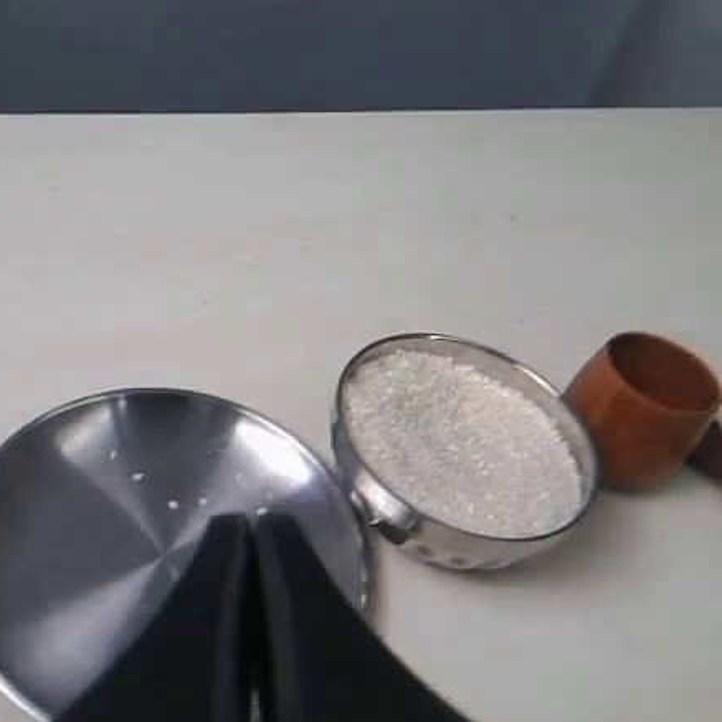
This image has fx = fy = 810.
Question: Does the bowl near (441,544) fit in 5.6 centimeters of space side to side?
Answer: no

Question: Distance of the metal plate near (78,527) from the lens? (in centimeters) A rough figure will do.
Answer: 41 centimeters or so.

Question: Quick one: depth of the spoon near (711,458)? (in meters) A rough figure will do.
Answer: Somewhere near 0.53 meters.

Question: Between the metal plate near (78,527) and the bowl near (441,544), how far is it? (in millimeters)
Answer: Close to 180 millimeters.

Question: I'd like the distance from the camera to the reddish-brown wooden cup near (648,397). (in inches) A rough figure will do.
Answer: Its depth is about 20 inches.

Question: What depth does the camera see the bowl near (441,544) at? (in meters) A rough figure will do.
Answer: That's 0.39 meters.

